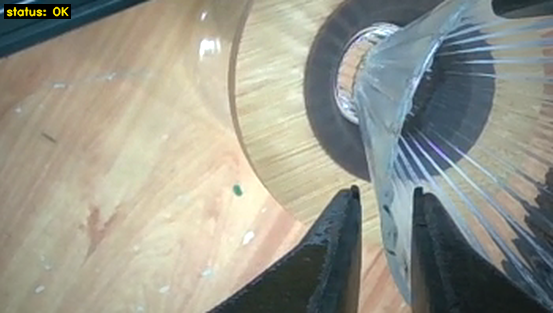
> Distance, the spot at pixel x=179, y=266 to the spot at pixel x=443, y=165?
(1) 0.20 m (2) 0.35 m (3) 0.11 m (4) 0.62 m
(1) 0.20 m
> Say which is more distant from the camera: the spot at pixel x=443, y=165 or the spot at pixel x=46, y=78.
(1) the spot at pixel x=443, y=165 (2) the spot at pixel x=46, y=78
(2) the spot at pixel x=46, y=78
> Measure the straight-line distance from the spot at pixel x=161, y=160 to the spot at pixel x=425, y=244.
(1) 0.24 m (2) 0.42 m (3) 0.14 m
(1) 0.24 m
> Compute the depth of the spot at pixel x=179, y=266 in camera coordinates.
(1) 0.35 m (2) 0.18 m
(1) 0.35 m
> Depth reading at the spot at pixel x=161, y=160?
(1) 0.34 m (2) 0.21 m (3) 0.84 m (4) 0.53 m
(1) 0.34 m
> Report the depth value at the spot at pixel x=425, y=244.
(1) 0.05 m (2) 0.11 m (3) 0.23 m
(2) 0.11 m
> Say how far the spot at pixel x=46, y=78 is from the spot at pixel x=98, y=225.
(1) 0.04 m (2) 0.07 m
(2) 0.07 m
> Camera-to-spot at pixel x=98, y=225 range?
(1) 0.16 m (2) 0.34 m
(2) 0.34 m
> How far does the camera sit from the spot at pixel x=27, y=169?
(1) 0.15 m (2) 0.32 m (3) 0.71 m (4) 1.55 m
(2) 0.32 m
